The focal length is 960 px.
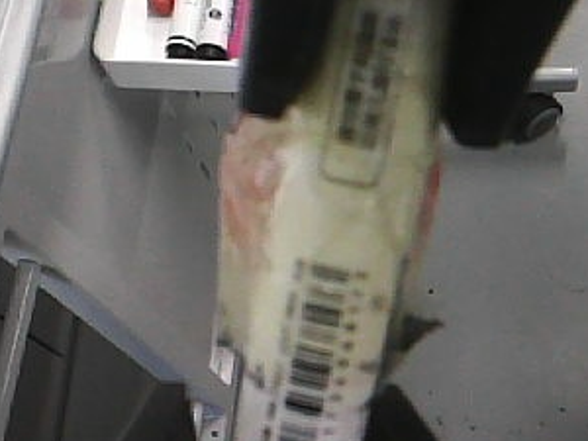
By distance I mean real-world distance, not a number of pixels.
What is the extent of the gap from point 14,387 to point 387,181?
33.3cm

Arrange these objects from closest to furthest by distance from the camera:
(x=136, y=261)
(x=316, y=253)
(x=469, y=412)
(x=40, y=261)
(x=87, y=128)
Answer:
(x=316, y=253), (x=40, y=261), (x=87, y=128), (x=136, y=261), (x=469, y=412)

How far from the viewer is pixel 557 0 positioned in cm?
8.7

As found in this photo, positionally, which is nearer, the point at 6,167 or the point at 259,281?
the point at 259,281

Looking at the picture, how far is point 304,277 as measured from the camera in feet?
0.318

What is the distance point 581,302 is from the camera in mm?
1080

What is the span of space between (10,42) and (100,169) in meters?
0.164

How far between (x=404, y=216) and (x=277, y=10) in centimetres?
2.4

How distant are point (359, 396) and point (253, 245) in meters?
0.019

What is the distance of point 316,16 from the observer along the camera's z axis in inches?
3.40

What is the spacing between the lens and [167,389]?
0.114 metres

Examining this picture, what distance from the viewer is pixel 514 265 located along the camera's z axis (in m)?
1.110

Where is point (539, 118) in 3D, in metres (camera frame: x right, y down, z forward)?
(0.289, -0.120, 1.142)

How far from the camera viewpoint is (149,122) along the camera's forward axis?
0.540 m

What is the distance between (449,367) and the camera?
1.076 m

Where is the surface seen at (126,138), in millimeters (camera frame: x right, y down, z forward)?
(-89, -44, 507)

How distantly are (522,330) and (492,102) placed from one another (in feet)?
3.348

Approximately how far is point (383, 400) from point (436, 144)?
0.031 metres

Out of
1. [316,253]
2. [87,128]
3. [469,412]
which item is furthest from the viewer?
[469,412]

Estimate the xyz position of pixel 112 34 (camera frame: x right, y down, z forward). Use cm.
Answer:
(-8.9, -9.2, 47.0)

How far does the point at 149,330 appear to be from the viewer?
0.529 meters

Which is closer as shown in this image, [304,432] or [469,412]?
[304,432]
